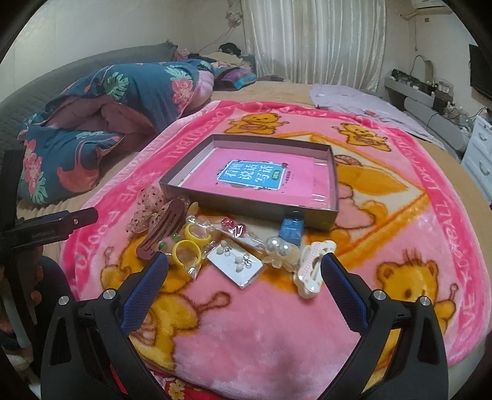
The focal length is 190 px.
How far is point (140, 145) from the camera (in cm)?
60.3
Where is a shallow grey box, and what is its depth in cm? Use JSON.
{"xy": [318, 218], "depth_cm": 24.9}
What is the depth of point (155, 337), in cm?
16.8
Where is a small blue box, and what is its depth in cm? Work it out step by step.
Position in the image: (292, 227)
Opposite edges: (280, 227), (303, 233)
Span in the image = sqrt((303 - 280)^2 + (233 - 227)^2) = 24 px
Real span ≈ 3.1 cm
Depth = focal length * real span / span in the image = 190 * 3.1 / 24 = 24.5 cm
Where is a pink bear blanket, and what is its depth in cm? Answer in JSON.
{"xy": [403, 232], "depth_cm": 23.5}
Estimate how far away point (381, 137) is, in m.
0.519
